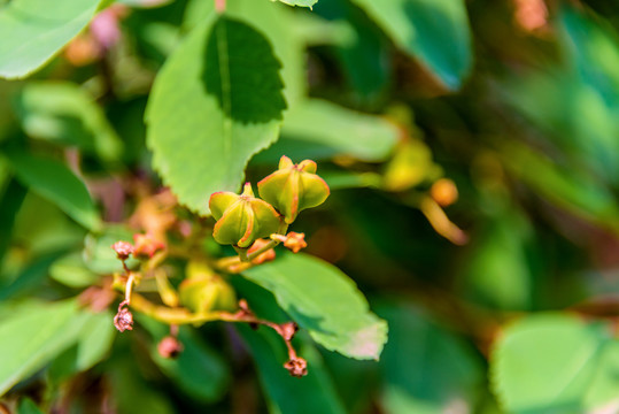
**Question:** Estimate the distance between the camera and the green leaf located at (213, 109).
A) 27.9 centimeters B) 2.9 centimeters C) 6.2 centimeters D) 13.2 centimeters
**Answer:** D) 13.2 centimeters

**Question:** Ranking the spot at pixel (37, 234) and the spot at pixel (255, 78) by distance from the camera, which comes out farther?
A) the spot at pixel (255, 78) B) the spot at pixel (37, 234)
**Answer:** B) the spot at pixel (37, 234)

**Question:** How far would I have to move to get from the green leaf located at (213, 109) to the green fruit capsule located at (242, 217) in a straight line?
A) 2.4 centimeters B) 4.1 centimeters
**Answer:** A) 2.4 centimeters

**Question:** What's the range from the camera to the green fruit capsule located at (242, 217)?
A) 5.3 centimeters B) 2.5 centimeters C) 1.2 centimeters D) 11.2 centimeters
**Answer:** D) 11.2 centimeters

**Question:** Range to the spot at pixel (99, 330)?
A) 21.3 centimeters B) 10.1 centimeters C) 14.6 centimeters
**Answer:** C) 14.6 centimeters

